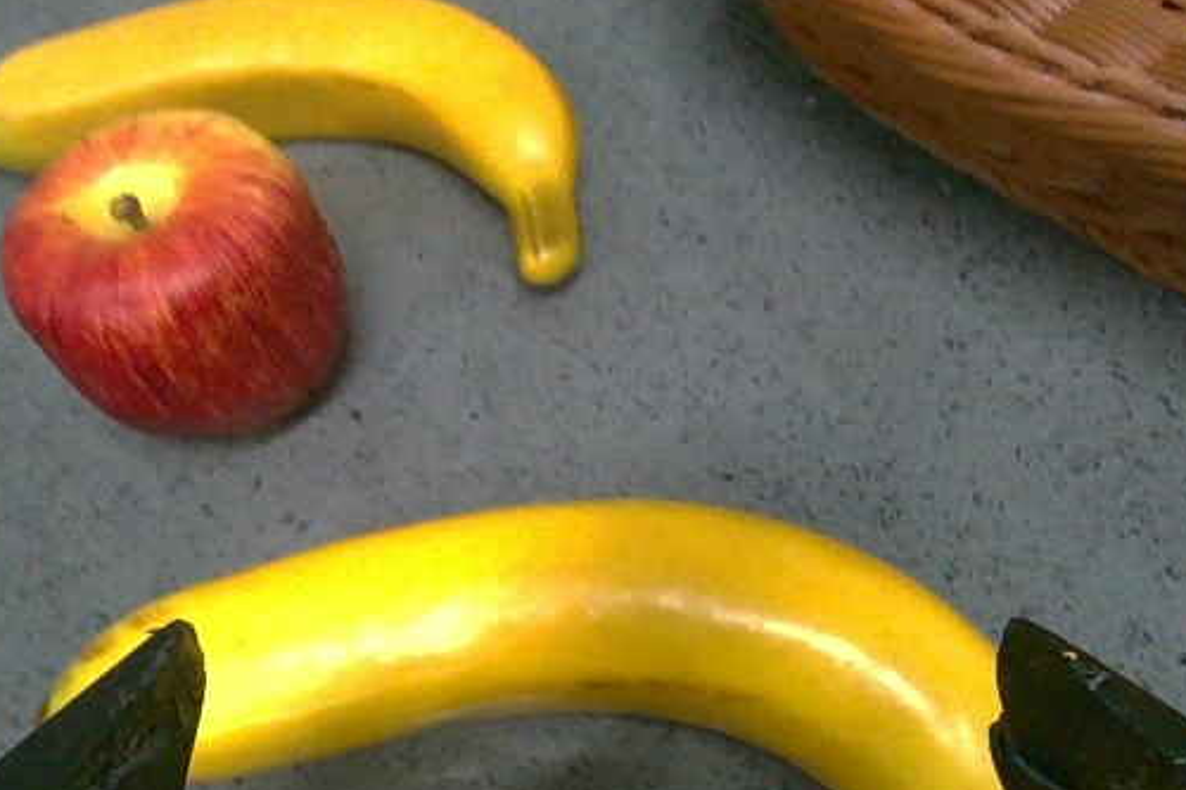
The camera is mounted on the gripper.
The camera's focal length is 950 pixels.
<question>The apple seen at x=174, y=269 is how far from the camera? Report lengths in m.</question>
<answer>0.184 m</answer>
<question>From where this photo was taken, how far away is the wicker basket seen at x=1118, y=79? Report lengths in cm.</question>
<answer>18.9 cm</answer>
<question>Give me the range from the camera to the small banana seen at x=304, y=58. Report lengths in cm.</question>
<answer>26.4 cm</answer>
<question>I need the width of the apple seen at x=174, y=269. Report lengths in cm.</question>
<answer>6.4 cm</answer>
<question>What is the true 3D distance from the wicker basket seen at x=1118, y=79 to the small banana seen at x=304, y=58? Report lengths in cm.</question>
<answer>19.7 cm</answer>
